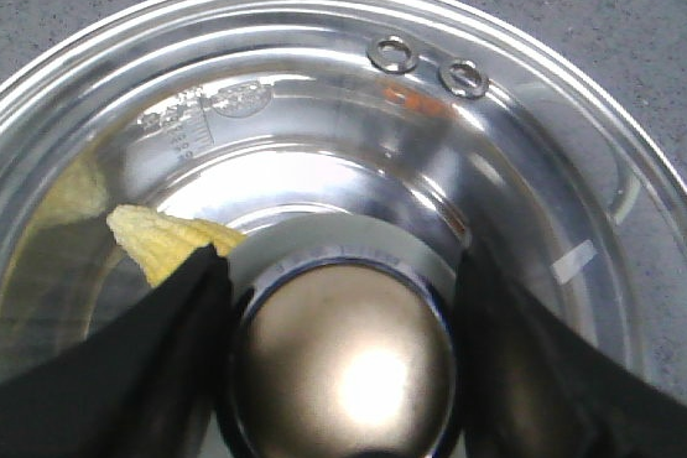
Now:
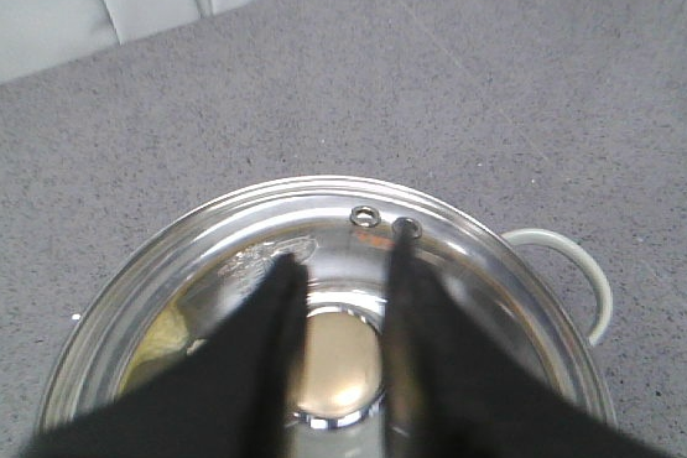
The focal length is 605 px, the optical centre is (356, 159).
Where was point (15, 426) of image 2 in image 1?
out of view
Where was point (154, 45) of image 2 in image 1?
out of view
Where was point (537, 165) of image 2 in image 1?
[536, 11]
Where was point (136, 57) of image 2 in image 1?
out of view
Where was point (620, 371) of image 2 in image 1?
hidden
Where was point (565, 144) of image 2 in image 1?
out of view
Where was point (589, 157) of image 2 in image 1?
[596, 5]
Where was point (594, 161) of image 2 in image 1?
[601, 9]
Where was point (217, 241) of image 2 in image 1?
[135, 85]
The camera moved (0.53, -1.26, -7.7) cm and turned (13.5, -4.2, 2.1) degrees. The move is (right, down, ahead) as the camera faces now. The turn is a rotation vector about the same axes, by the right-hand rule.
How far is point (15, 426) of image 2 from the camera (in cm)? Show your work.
In image 1: out of view, so can't triangulate
Estimated depth ≈ 38.7 cm
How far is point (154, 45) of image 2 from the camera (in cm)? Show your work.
In image 1: out of view, so can't triangulate
Estimated depth ≈ 60.4 cm
